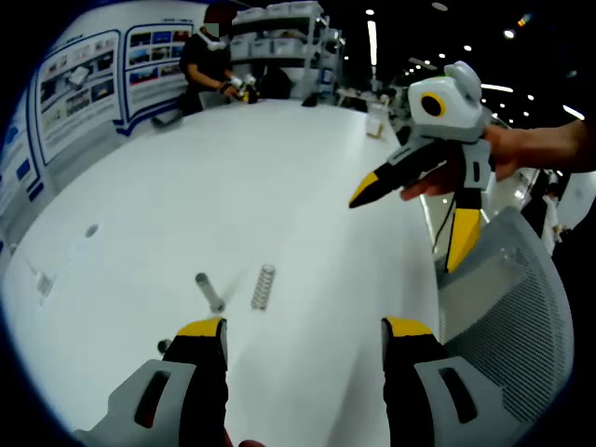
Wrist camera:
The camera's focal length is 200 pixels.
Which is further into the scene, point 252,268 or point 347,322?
point 252,268
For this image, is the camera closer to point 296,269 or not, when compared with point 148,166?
yes
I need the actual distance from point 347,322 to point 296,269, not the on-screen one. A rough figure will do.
approximately 87 mm
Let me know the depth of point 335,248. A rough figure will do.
approximately 263 mm
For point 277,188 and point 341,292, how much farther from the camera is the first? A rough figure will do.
approximately 143 mm
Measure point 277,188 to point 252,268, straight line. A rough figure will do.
approximately 178 mm
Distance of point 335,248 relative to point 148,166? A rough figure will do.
approximately 534 mm
